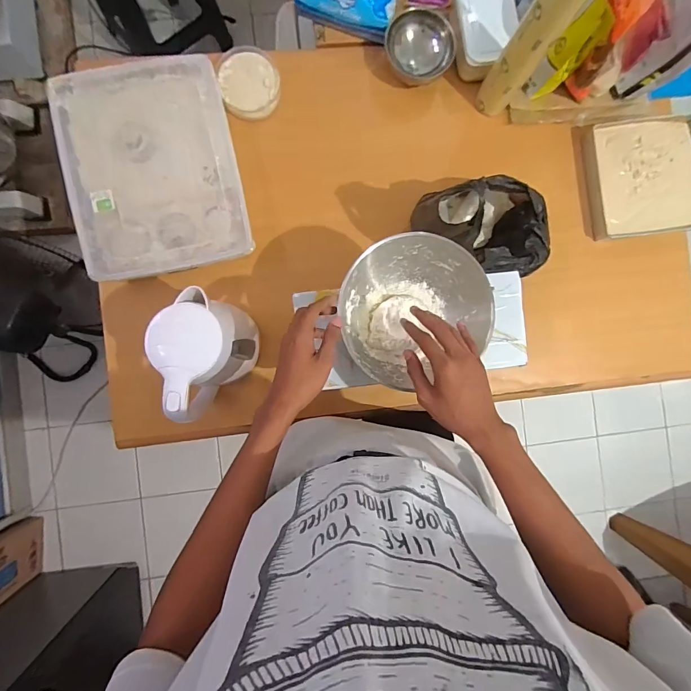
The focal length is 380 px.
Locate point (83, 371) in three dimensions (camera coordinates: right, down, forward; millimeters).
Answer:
(-968, 97, 1409)

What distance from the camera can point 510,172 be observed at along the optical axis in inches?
32.38

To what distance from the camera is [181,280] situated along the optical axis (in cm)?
70.3

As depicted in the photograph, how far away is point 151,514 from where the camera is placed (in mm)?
1418

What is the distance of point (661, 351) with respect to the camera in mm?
770

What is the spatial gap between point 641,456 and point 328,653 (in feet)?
6.153

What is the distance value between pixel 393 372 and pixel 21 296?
109.9 cm

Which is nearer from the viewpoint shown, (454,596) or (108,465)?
(454,596)

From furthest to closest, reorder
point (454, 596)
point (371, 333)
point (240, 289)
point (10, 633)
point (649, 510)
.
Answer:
1. point (649, 510)
2. point (10, 633)
3. point (240, 289)
4. point (371, 333)
5. point (454, 596)

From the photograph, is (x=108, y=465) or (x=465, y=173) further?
(x=108, y=465)

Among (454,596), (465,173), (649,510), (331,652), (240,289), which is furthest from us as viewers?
(649,510)

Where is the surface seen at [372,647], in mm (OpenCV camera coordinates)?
(15, 168, 213)

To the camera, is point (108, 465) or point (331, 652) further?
point (108, 465)

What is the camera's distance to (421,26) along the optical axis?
702mm

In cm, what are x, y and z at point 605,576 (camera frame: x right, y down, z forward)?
(24.8, 22.0, 36.3)

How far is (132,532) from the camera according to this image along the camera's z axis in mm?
1575

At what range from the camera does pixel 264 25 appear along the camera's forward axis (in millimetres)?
1412

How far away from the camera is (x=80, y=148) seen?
25.01 inches

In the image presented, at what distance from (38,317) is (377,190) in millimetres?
1049

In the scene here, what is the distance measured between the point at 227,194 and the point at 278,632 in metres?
0.636

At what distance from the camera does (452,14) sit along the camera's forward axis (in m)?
0.728

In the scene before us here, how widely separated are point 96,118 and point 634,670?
3.041 ft

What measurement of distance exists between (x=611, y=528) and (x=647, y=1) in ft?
5.666
